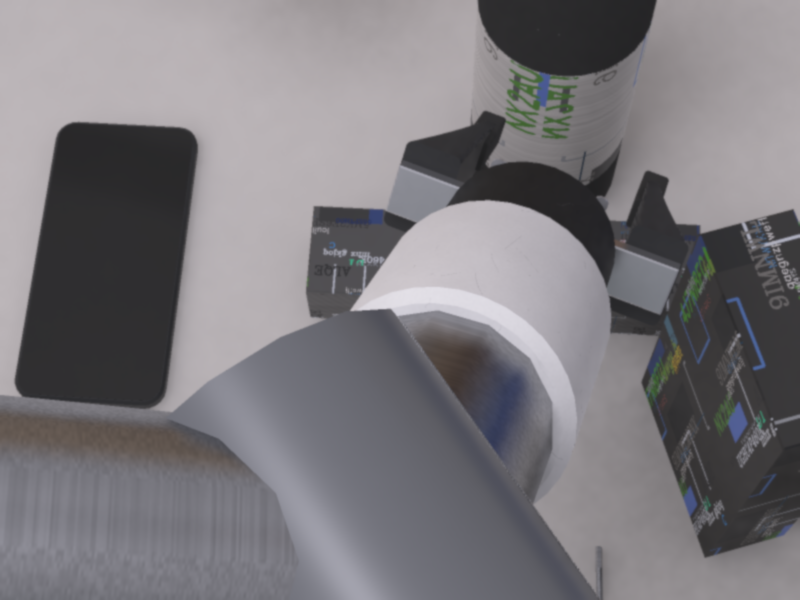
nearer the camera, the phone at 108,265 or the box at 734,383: box
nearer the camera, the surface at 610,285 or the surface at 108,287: surface at 610,285
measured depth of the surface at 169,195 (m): 0.80
